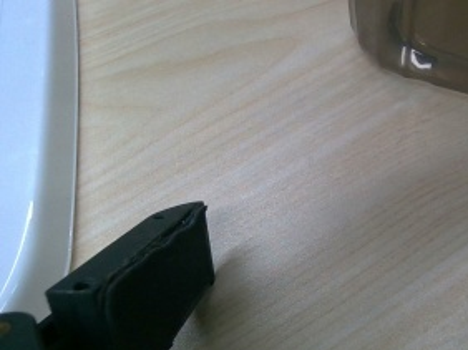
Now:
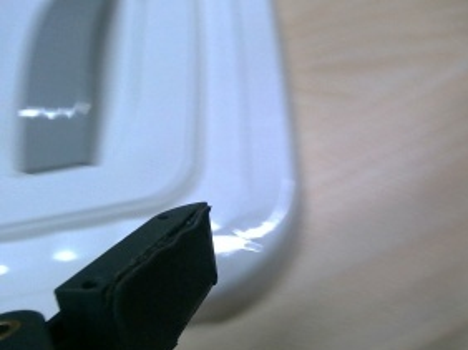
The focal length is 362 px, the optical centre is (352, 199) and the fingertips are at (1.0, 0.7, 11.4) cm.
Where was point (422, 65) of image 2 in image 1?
[260, 57]
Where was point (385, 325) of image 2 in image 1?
out of view
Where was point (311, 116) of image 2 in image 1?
[103, 140]
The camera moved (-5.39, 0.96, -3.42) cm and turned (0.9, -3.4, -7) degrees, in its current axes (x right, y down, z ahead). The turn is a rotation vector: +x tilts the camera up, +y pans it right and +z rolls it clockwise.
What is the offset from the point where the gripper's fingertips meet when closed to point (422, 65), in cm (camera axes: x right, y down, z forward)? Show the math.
In image 1: (260, 57)
Lens distortion: small
Corrected for the turn = (260, 57) rotated by (-0.9, 3.4, 7) degrees = (300, 56)
Disparity in x = 300 - 422 = -122 px
Pixels from centre = 300 - 352 = -52 px
Depth = (focal length * move right - pixels from centre * move ahead) / disparity = (362 * (-5.39) - (-52) * (-3.42)) / (-122) = (-1951.18 - 177.84) / (-122) = -2129.02 / (-122) = 17.5 cm
Right of the camera = (x - centre x) * depth / focal length = (422 - 352) * 17.5 / 362 = 3.4 cm
Down from the camera = (y - centre y) * depth / focal length = (65 - 199) * 17.5 / 362 = -6.5 cm
From the fingertips = (right, down, depth) - fingertips = (3.4, -6.5, 17.5) - (1.0, 0.7, 11.4) = (2.4, -7.2, 6.1) cm
Would closing now pinch that exact spot? no
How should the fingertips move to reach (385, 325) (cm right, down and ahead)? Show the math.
In image 1: out of view, so can't triangulate
Estimated depth: about 11.9 cm
Right of the camera = (x - centre x) * depth / focal length = (385 - 352) * 11.9 / 362 = 1.1 cm
Down from the camera = (y - centre y) * depth / focal length = (325 - 199) * 11.9 / 362 = 4.1 cm
From the fingertips = (right, down, depth) - fingertips = (1.1, 4.1, 11.9) - (1.0, 0.7, 11.4) = (0.1, 3.4, 0.5) cm
Would closing now pinch that exact spot? no
